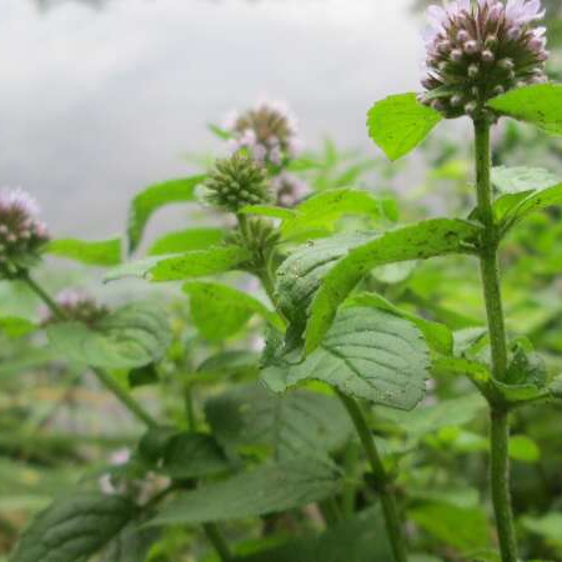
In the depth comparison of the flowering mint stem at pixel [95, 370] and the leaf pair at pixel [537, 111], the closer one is the leaf pair.
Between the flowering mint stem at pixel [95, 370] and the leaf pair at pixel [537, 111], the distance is 12.7 centimetres.
